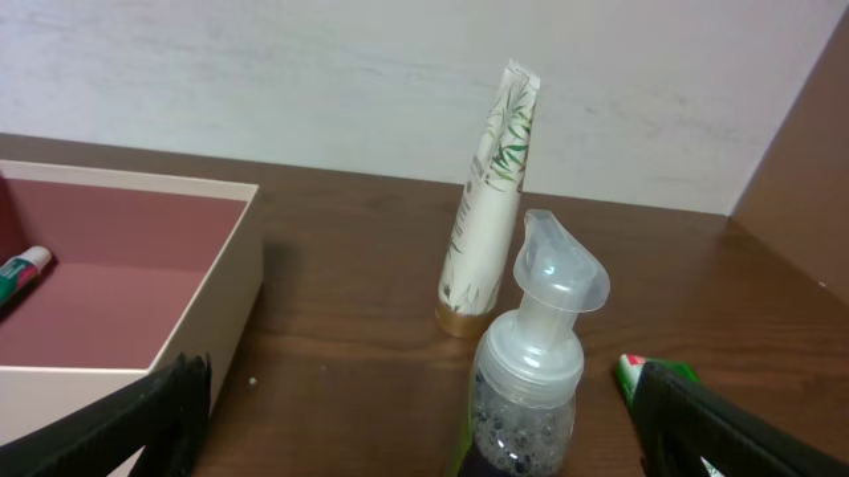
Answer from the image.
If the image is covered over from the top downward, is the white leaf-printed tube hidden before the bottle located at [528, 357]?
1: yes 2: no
1: yes
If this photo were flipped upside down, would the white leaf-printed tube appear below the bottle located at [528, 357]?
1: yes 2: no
1: yes
